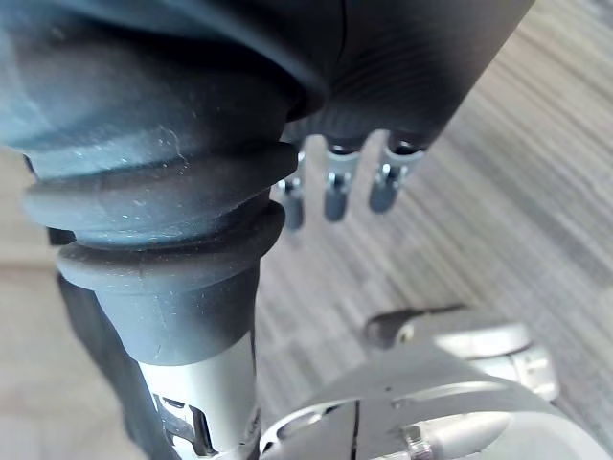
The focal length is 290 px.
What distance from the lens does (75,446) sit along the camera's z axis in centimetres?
39.1

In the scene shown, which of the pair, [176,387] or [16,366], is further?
[16,366]

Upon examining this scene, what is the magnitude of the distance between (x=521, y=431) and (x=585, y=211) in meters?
0.55

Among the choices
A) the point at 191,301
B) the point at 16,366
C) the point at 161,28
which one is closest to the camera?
the point at 161,28

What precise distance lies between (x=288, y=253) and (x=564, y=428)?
511 mm

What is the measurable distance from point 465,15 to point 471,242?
22.25 inches

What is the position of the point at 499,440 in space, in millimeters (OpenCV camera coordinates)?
(103, 101, 147)

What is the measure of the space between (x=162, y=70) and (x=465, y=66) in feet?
0.21

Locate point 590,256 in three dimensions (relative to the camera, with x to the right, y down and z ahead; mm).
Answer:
(502, 24, 492)

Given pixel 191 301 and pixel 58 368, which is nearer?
pixel 191 301

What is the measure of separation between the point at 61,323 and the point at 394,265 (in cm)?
61.7

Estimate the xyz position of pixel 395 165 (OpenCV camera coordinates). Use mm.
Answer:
(45, -36, 136)

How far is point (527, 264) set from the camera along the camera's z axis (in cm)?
51.4

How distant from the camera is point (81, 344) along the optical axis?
510mm

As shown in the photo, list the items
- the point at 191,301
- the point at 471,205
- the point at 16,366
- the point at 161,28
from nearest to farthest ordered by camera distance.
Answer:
the point at 161,28, the point at 191,301, the point at 16,366, the point at 471,205

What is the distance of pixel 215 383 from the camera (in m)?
0.07

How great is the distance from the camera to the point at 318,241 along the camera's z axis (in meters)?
0.62

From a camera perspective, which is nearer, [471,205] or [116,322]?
[116,322]

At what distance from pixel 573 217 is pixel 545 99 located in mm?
242

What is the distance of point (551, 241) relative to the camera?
1.679ft

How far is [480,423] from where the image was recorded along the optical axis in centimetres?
14.9

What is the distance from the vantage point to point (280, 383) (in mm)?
591

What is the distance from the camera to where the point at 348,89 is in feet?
0.21
